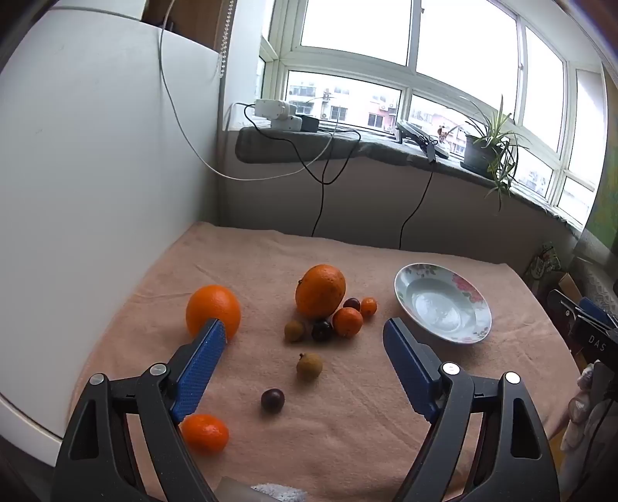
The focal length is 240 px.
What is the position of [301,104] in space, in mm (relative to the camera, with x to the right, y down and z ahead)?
(-17, -840, 1113)

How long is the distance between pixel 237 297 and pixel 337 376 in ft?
0.557

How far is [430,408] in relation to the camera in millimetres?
58

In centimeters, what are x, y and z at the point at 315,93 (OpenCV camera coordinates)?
(5.9, -89.2, 107.3)

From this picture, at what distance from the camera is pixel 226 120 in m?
0.489

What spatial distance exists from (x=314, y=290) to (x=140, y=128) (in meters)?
0.317

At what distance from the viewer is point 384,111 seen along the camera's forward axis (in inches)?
43.45

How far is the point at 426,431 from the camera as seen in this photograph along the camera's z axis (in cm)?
17.1

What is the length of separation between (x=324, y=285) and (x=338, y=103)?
122.1 cm

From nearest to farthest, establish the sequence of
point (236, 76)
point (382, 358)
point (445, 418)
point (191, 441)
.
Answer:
1. point (445, 418)
2. point (191, 441)
3. point (382, 358)
4. point (236, 76)

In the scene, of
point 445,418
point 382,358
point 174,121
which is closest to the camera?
point 445,418

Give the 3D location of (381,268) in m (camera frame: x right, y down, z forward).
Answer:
(0.138, 0.021, 0.410)

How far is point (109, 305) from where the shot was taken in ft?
0.730

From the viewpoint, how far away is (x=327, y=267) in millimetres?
291

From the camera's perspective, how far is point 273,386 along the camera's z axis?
21.5cm

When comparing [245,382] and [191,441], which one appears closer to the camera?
[191,441]

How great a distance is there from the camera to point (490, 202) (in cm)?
54.0

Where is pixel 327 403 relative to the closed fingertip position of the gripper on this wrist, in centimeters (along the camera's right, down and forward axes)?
(2.3, 11.1, 7.2)

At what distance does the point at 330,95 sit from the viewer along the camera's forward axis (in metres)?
1.080

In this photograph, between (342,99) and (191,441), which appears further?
(342,99)

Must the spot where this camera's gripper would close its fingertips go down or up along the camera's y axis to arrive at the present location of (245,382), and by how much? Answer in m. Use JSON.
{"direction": "down", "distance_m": 0.094}

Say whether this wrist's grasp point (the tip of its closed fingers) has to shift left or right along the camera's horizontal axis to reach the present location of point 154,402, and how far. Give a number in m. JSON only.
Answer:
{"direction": "left", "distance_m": 0.047}

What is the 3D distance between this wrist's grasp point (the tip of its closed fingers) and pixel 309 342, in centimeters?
15.3

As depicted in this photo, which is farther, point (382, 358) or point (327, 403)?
point (382, 358)

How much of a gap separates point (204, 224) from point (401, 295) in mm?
397

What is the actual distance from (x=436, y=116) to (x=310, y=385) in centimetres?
147.6

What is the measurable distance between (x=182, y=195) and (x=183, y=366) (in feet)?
1.337
